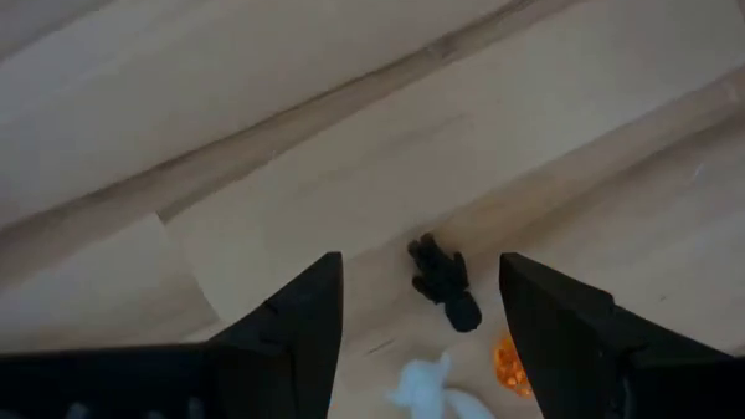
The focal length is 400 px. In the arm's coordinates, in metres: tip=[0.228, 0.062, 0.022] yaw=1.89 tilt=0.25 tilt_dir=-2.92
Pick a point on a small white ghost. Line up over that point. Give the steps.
Small white ghost: pixel (420, 394)
Spot straight below the gripper: (427, 245)
Offset right in the picture ≈ -0.001 m
Offset up in the picture ≈ -0.059 m
Picture right, in the arm's axes = (cos(yaw), sin(yaw)) = (cos(1.89), sin(1.89)) = (-0.314, 0.949)
Picture up, in the arm's axes = (-sin(yaw), cos(yaw)) = (-0.949, -0.314)
Move = offset right · picture right + offset up · picture up = -0.001 · (-0.314, 0.949) + (-0.059) · (-0.949, -0.314) = (0.056, 0.018) m
Goal = tip + move = (0.228, 0.062) + (0.056, 0.018) = (0.284, 0.080) m
Length of the move = √(0.056² + 0.018²) = 0.059 m
Already lined up (within 0.02 m)? 0.059 ≥ 0.02, so no
